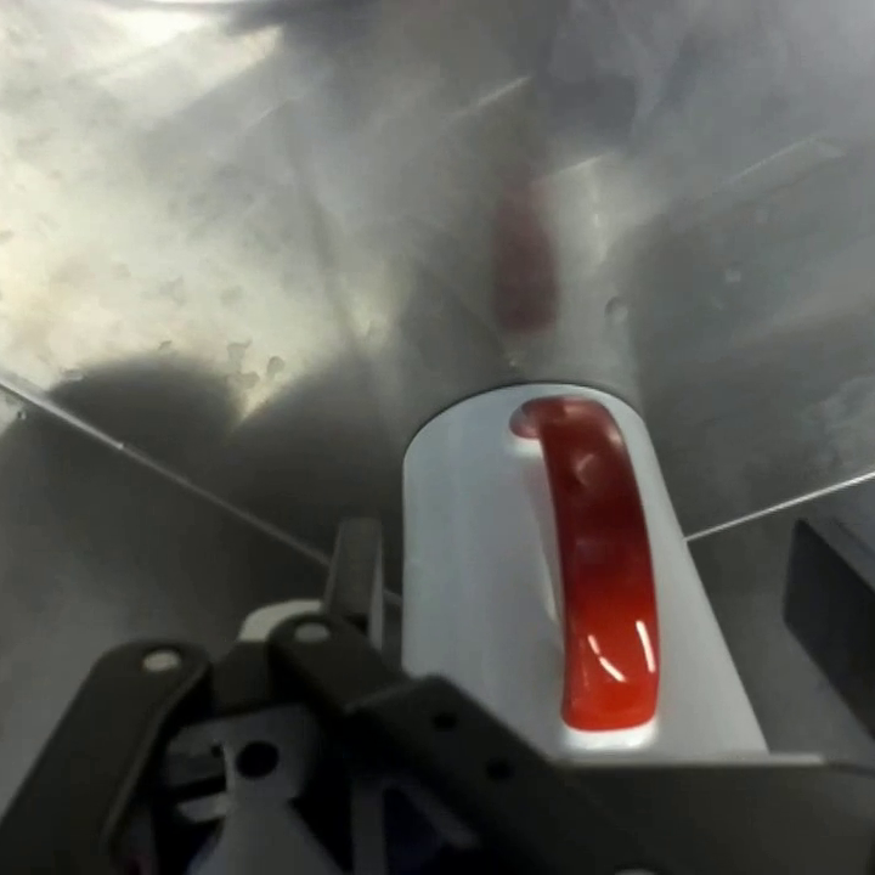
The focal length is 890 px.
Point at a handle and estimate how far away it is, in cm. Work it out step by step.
Location: (600, 526)
Edges: (564, 397), (623, 728)
Span in pixels = √((623 − 564)² + (728 − 397)²) = 336 px
Real span ≈ 7.0 cm
Depth = focal length × real span / span in pixels = 890 × 7.0 / 336 = 18.5 cm
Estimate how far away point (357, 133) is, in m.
0.17
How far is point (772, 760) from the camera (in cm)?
9.8
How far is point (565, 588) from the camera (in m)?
0.17
